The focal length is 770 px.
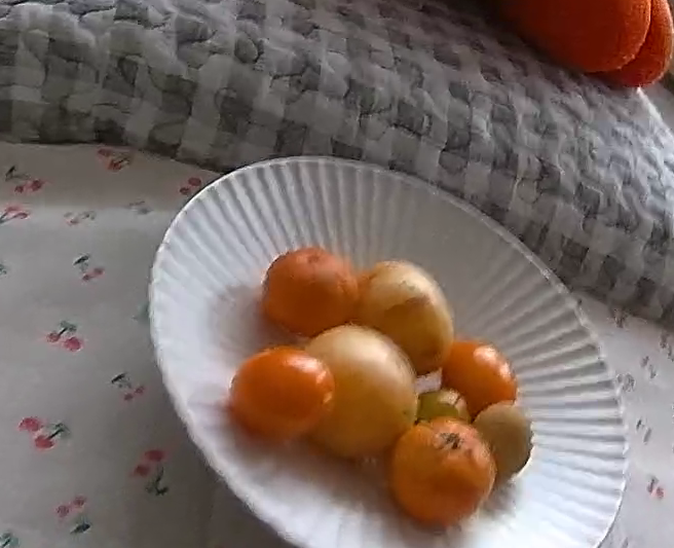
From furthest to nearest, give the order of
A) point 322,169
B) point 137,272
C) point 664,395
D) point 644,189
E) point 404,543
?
point 644,189, point 664,395, point 322,169, point 137,272, point 404,543

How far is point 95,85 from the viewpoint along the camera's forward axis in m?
0.35

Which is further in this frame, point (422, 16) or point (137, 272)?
point (422, 16)

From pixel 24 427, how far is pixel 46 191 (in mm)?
127

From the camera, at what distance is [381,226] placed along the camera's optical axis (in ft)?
1.18

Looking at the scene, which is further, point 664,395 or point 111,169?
point 664,395

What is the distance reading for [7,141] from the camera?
342 mm

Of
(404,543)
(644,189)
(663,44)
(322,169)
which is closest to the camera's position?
(404,543)

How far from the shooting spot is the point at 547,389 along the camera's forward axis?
334 millimetres

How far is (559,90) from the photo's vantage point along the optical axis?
48.3cm

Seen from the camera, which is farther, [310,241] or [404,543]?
[310,241]

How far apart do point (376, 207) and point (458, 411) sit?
113 mm

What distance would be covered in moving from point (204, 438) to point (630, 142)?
37.7 centimetres

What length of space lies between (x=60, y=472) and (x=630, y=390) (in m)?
0.31

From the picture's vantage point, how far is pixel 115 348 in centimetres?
29.0

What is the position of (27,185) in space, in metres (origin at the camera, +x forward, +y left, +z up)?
(0.332, 0.140, 0.044)

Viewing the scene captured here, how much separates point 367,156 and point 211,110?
8.2cm

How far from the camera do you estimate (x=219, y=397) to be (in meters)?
0.26

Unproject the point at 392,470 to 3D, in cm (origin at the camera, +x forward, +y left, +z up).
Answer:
(26.1, -2.1, -6.7)

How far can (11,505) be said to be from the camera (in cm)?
22.8

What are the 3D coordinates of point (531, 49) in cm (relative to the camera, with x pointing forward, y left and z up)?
(51.5, -14.2, 15.9)

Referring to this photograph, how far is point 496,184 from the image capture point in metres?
0.42

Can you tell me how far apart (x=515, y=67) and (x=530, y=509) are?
297 millimetres
